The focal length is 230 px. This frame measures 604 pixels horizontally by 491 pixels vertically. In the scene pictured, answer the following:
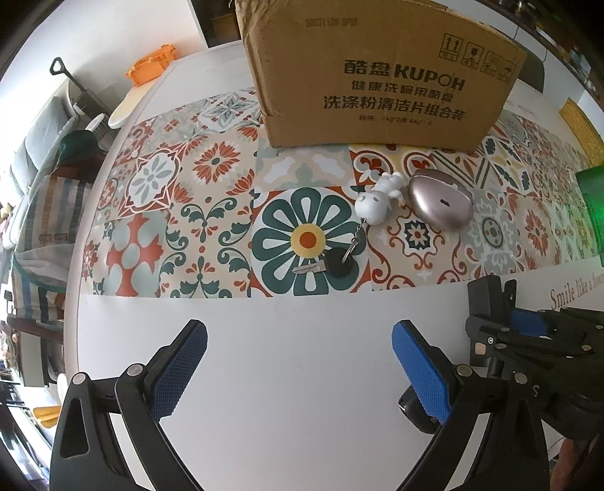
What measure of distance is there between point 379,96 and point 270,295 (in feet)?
0.602

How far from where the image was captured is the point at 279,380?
15.3 cm

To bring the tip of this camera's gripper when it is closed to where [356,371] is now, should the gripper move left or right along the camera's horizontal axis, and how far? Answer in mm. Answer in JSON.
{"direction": "right", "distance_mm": 41}

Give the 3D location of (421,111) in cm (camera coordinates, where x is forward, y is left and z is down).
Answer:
(15.6, -10.9, -13.0)

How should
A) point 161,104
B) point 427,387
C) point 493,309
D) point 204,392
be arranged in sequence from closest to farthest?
point 427,387 < point 493,309 < point 204,392 < point 161,104

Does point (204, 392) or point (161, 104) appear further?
point (161, 104)

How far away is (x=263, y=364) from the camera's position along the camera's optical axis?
157mm

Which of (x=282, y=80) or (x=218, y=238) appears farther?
(x=218, y=238)

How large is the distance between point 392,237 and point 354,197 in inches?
1.88

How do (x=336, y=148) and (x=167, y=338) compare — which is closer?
(x=167, y=338)

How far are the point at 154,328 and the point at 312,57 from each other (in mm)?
251

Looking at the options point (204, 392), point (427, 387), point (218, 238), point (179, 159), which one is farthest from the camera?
point (179, 159)

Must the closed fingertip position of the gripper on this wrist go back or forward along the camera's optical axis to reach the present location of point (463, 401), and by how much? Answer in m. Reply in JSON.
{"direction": "back", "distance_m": 0.083}

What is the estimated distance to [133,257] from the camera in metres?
0.196

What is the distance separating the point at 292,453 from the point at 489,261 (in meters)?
0.236

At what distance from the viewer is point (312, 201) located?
0.193 metres

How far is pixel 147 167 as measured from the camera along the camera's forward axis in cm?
23.5

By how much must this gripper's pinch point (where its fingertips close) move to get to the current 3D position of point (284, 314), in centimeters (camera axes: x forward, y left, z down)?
(3.7, 1.1, 0.8)

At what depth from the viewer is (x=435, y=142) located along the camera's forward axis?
0.193 m

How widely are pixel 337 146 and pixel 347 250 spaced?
0.111m

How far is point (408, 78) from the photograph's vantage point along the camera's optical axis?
125 mm

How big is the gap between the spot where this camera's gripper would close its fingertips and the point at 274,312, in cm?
4.3

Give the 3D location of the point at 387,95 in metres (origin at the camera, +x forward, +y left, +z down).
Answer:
(0.146, -0.071, -0.131)

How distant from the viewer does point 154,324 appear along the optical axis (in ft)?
0.568

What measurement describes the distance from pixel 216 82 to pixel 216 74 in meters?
0.039

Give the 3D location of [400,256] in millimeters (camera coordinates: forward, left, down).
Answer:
(172, -80, 0)

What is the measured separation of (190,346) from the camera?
0.291 ft
